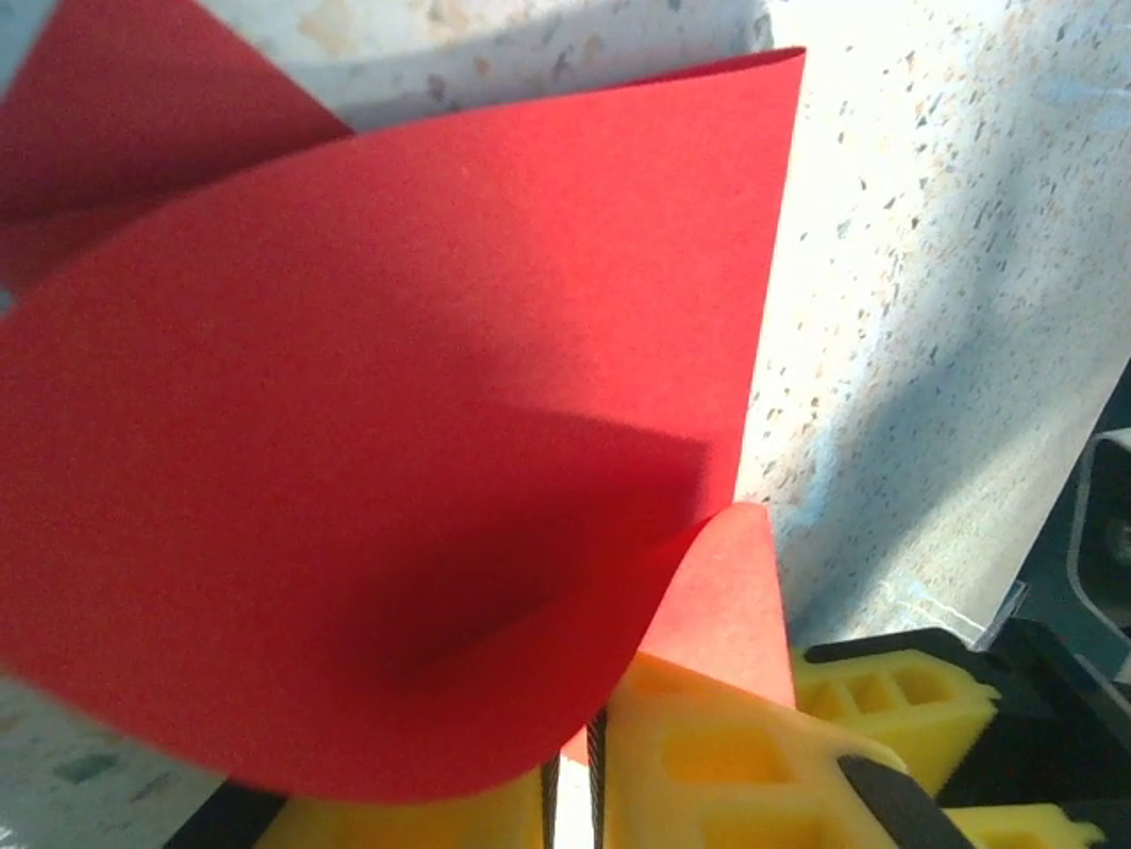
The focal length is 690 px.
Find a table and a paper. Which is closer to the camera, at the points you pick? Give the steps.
Table: pixel (955, 266), depth ≈ 15.0 cm
Paper: pixel (389, 443), depth ≈ 6.1 cm
Comparison: 6.1 < 15.0
Closer: paper
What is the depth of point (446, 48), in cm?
5.3
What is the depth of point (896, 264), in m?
0.128
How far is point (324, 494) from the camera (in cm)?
5.8
